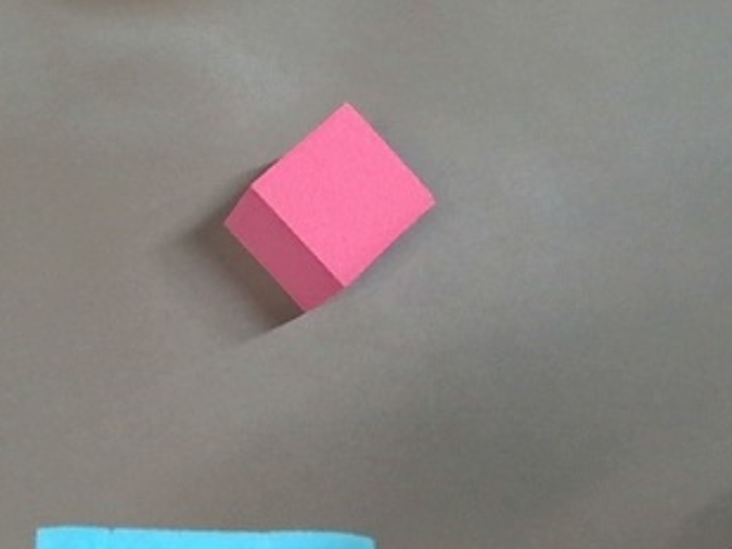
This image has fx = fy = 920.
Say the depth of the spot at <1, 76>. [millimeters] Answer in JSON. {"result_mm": 415}
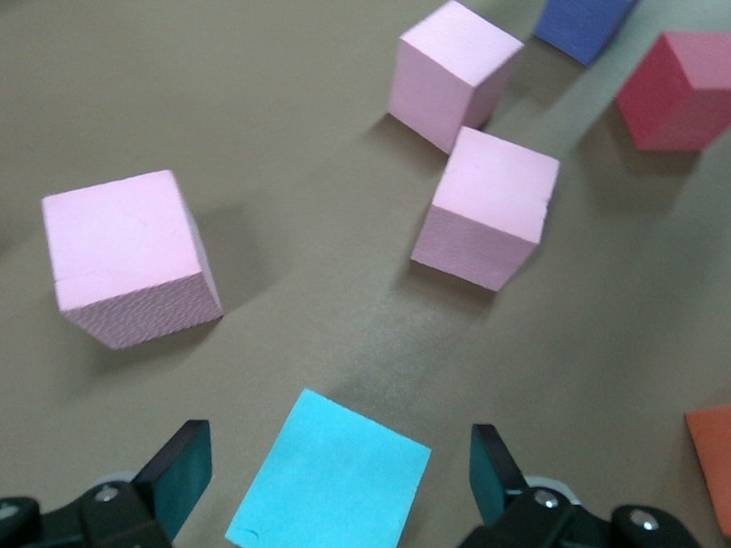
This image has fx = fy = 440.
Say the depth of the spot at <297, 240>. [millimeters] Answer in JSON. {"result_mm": 281}
